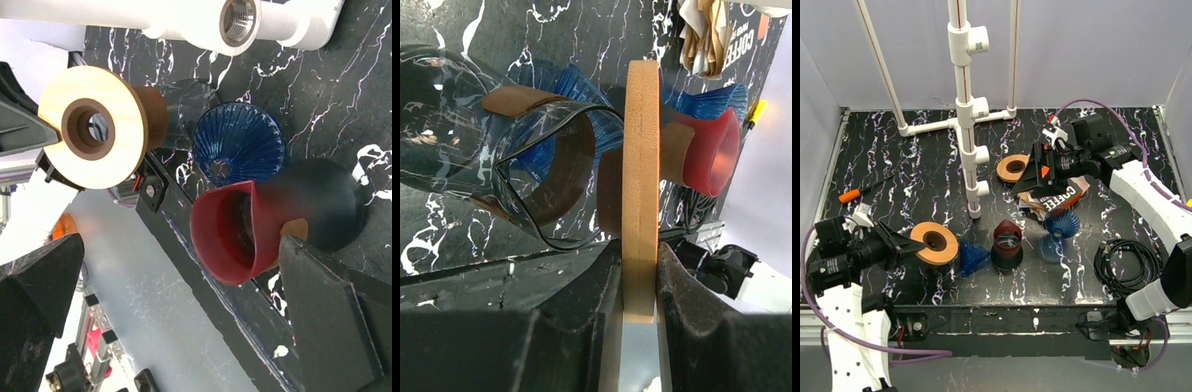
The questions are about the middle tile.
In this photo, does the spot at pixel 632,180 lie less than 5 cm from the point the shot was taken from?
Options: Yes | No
No
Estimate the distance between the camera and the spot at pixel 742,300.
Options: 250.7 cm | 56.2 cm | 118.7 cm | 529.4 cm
56.2 cm
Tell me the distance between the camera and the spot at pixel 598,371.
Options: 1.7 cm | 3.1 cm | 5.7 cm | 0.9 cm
5.7 cm
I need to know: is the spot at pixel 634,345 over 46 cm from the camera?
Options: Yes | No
Yes
